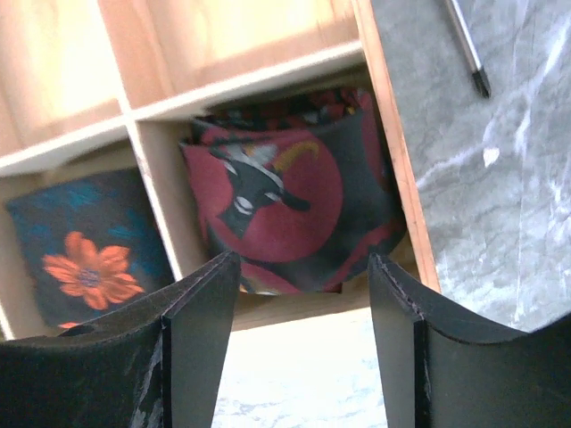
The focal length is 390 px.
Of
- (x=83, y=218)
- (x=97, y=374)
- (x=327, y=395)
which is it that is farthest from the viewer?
(x=327, y=395)

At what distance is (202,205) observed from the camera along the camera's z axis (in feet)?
0.564

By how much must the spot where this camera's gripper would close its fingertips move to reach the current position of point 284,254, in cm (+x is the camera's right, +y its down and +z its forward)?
(-0.7, -0.1, 1.0)

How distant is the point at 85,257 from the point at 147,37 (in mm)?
116

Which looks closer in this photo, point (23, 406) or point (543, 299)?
point (23, 406)

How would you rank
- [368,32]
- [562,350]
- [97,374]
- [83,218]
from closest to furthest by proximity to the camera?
[562,350], [97,374], [368,32], [83,218]

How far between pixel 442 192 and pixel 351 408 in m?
0.138

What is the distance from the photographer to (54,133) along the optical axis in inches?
9.61

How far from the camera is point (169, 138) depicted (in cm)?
19.4

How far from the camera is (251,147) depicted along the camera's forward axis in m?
0.149

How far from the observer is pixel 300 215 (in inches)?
6.07

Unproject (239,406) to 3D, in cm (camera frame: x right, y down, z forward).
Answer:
(-2.9, 12.2, 24.7)

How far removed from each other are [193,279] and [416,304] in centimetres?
6.3

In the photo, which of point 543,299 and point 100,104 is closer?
point 543,299

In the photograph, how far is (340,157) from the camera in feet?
0.489

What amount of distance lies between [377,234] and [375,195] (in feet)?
0.055

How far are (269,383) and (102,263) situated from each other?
0.123m

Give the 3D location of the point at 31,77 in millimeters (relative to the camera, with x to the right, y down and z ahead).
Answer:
(-151, -82, 242)

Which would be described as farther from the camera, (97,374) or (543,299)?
(543,299)

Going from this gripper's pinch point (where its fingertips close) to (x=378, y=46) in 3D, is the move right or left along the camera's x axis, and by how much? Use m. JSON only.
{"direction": "right", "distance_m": 0.029}

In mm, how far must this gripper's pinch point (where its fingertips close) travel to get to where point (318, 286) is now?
20

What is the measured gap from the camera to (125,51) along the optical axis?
0.184m

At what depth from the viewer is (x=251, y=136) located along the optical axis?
0.495 feet

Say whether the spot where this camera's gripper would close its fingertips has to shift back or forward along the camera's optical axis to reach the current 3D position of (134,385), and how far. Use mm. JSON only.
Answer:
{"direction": "back", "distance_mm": 81}

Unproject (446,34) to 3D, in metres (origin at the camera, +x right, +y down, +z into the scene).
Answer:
(0.079, -0.088, 0.182)

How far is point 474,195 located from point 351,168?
0.081 meters

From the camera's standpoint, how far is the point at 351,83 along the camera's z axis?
17.6 cm
